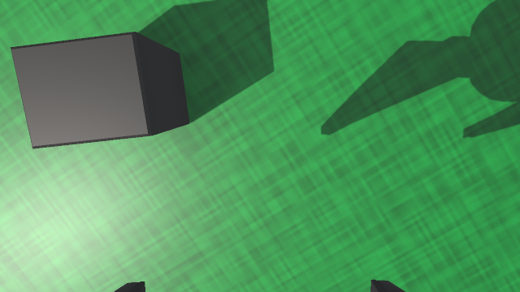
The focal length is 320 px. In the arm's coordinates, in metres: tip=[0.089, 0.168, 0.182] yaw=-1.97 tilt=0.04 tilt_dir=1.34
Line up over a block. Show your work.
Block: pixel (99, 89)
Where the gripper would land: (263, 200)
Offset right in the image ≈ -0.064 m
Offset up in the image ≈ 0.067 m
Image right, in the arm's axes = (cos(yaw), sin(yaw)) = (cos(-1.97), sin(-1.97)) = (-0.389, -0.921)
Image up, in the arm's axes = (-sin(yaw), cos(yaw)) = (0.921, -0.389)
Move = offset right × image right + offset up × image up = -0.064 × (-0.389, -0.921) + 0.067 × (0.921, -0.389) = (0.087, 0.033) m
Goal = tip + move = (0.089, 0.168) + (0.087, 0.033) = (0.176, 0.201) m
Distance to move = √(0.087² + 0.033²) = 0.093 m
Already lined up (within 0.02 m)? 0.093 ≥ 0.02, so no
